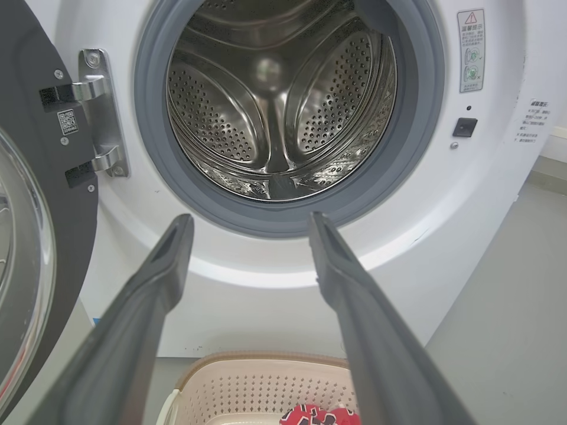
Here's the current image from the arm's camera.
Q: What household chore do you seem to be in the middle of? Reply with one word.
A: Laundry
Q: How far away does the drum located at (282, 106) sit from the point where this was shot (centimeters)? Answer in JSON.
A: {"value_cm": 70.9}
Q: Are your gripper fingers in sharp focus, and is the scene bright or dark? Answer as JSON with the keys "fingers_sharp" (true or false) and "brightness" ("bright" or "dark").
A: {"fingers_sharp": false, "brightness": "bright"}
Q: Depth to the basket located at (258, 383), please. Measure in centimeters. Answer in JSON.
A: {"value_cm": 47.8}
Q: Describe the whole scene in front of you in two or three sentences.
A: A white front-loading washing machine stands with its round door swung open to the left, showing an empty-looking metal drum with a grey rubber seal. Below it, at the bottom of the view, is a pale basket with small holes, holding something red with a black and white pattern. Two grey gripper fingers reach in from the bottom edge, and a plain grey floor shows on the right.
